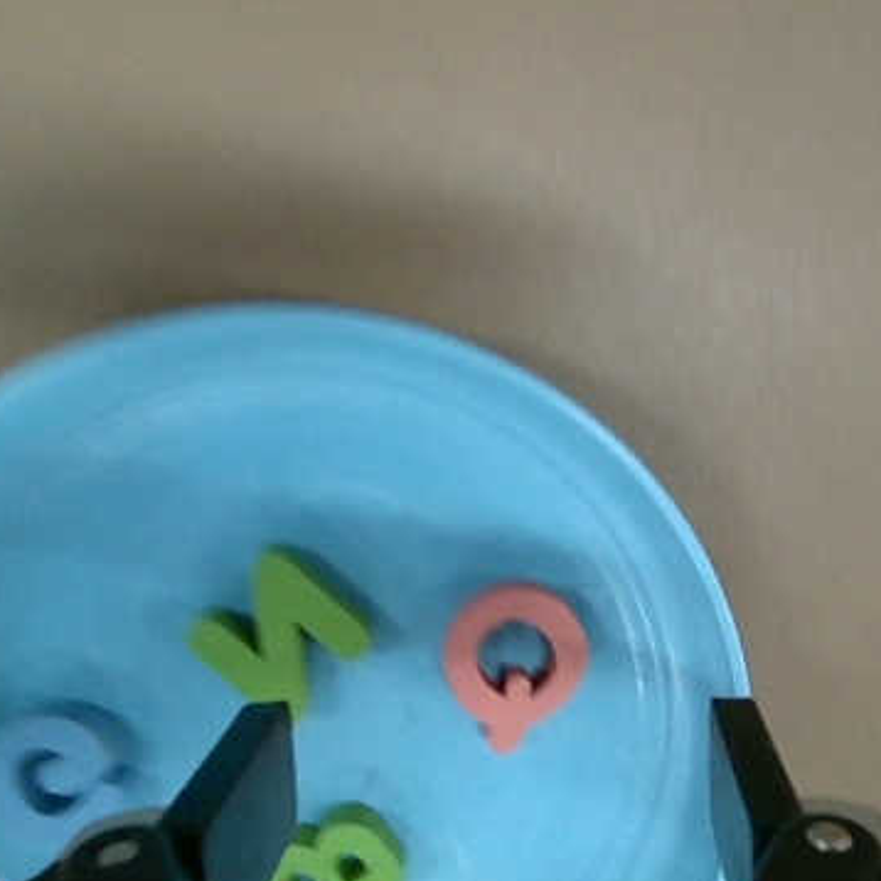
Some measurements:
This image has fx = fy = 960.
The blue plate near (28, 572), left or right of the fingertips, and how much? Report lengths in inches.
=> It comes to 4.1 in left.
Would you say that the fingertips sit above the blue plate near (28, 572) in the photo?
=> No.
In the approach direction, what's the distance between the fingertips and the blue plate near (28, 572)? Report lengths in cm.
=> The blue plate near (28, 572) is 4.5 cm ahead.
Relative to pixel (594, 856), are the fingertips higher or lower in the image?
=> The fingertips are higher in the image.
